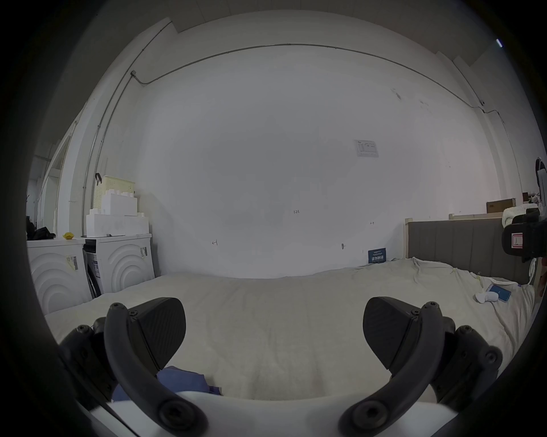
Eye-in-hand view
Q: Distance of the surface at (246,131) from the lens? Give it in centimeters.
A: Approximately 123.1cm
Q: distance from camera to the surface at (156,240)? Give it in centimeters.
A: Approximately 125.3cm
Q: Say the depth of the surface at (338,249). Give it in centimeters.
A: Approximately 114.7cm
Q: Compared with the surface at (290,251), is the surface at (307,300) closer to the camera?
A: Yes
Q: How far away does the surface at (350,230) sit from the point where this was shot? Give it in centimeters.
A: Approximately 114.9cm
Q: depth of the surface at (248,358)
Give it in centimeters.
A: Approximately 32.8cm
